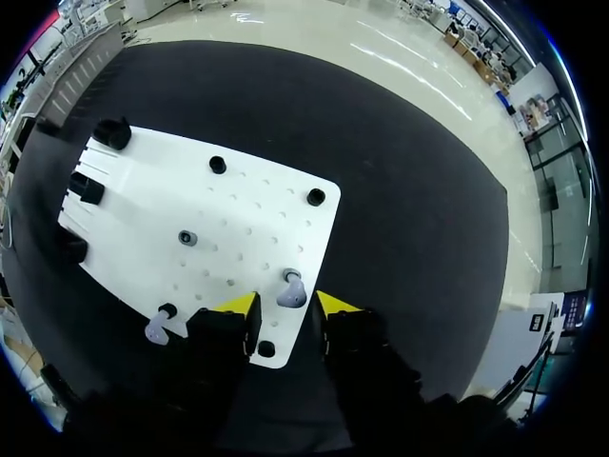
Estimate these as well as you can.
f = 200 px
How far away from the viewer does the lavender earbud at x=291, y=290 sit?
approximately 11.3 cm
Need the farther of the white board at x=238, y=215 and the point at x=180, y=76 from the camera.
the point at x=180, y=76
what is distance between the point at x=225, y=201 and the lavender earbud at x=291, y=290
approximately 8.3 cm
